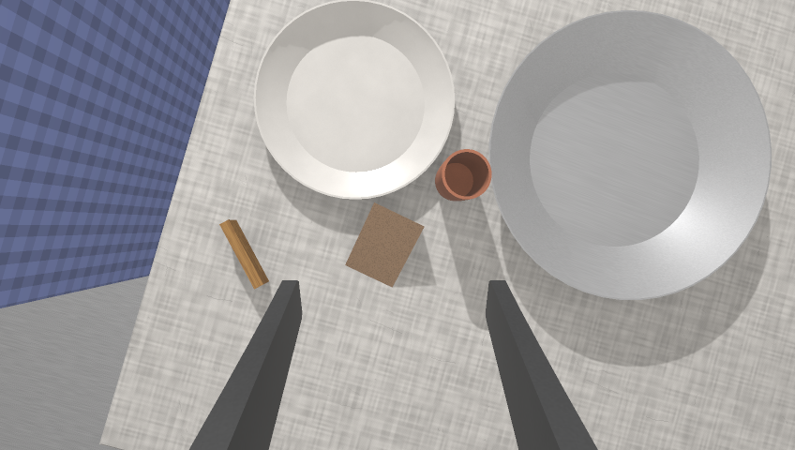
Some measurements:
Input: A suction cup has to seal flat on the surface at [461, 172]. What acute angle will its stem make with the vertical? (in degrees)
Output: Roughly 1°.
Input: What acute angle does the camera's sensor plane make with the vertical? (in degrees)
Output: Roughly 87°.
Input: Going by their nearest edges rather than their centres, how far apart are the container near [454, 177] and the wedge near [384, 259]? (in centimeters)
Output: Roughly 3.3 centimetres.
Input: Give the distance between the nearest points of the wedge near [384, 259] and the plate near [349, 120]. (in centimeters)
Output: Roughly 0.5 centimetres.
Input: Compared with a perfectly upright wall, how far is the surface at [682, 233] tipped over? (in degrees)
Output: Roughly 58°.
